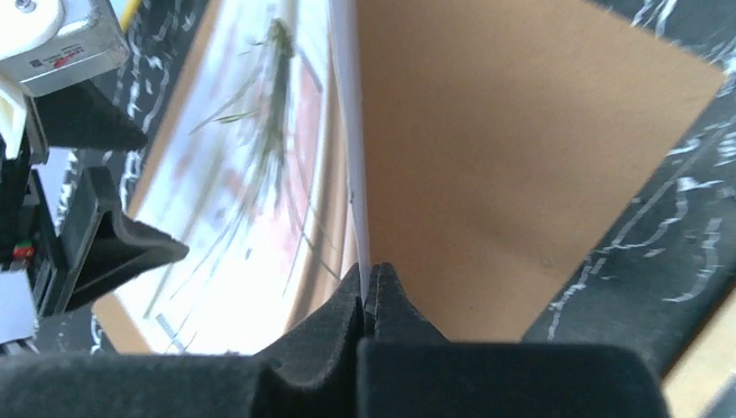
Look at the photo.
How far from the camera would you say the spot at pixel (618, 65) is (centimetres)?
20.9 centimetres
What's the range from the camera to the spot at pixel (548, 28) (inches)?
8.9 inches
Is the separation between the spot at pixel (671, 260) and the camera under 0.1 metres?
No
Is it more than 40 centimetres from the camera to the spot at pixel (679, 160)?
No
